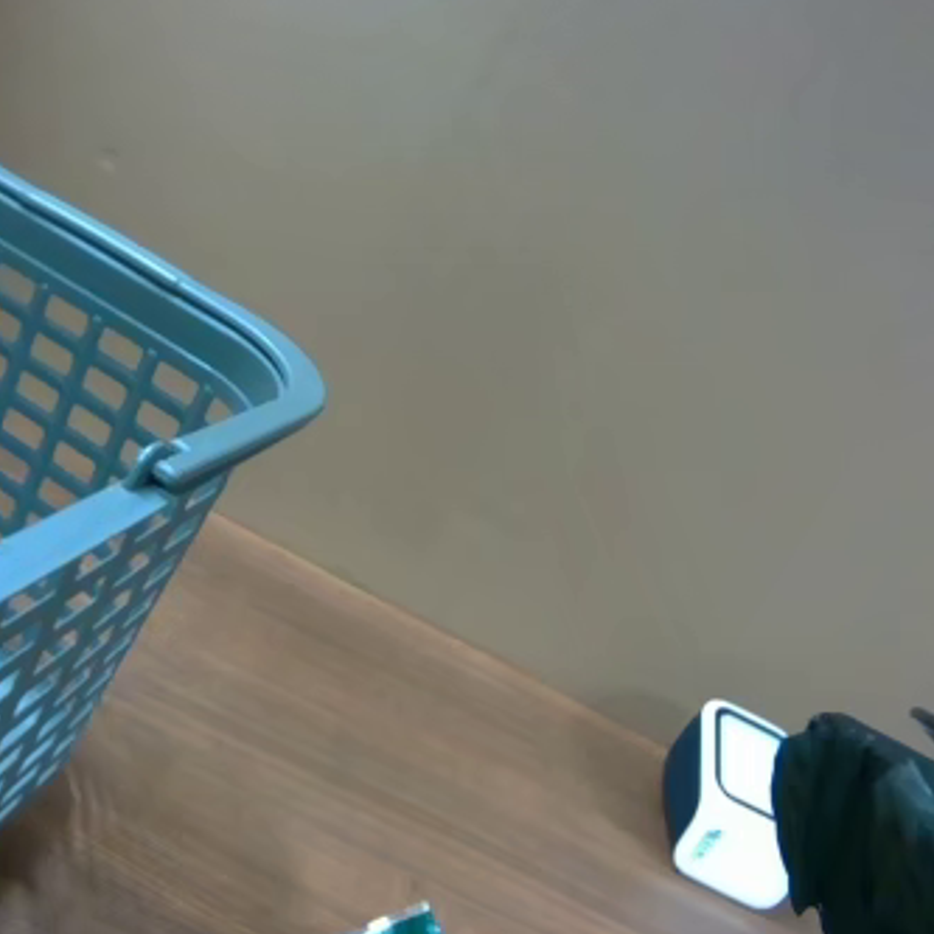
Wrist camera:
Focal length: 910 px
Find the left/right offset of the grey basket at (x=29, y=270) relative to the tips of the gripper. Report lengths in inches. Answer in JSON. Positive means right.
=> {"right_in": -6.9}
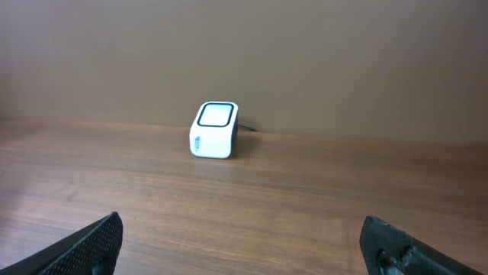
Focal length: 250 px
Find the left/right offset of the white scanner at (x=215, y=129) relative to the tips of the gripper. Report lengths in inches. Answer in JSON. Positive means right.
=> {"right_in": -2.2}
